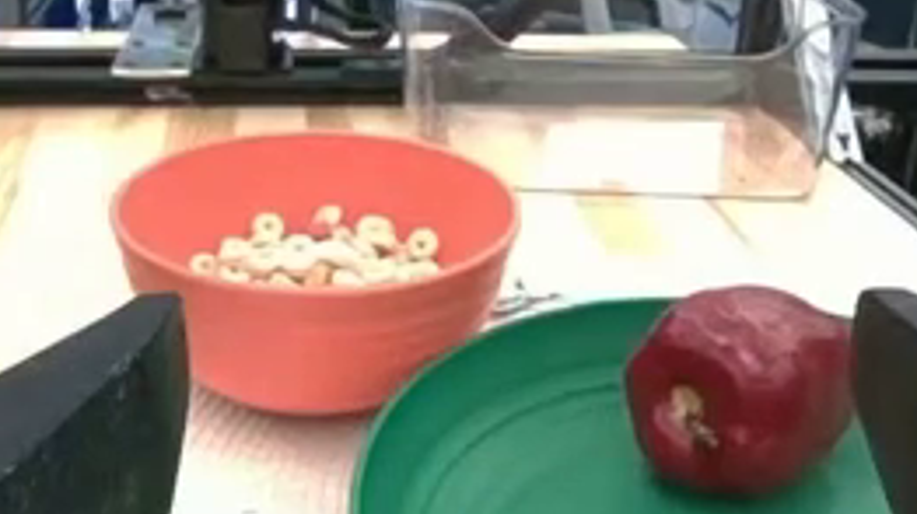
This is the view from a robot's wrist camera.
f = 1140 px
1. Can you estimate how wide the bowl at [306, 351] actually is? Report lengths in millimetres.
Roughly 125 mm.
